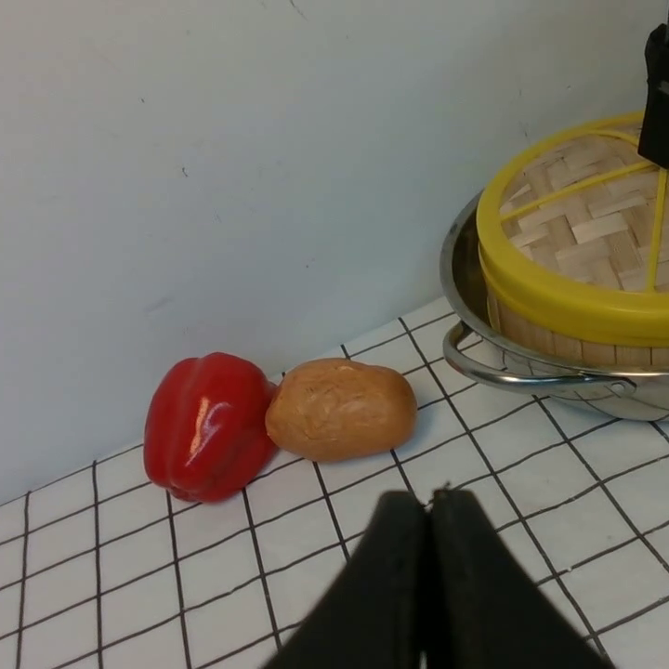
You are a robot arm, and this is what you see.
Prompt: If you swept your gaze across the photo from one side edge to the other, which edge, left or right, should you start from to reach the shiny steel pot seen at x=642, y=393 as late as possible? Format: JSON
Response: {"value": "left"}

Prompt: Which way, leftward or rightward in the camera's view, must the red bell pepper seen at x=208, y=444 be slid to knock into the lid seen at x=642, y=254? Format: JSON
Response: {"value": "rightward"}

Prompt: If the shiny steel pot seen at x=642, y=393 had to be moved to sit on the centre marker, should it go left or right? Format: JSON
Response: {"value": "left"}

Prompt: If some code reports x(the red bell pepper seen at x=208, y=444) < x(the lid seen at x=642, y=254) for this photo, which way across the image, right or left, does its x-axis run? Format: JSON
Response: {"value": "right"}

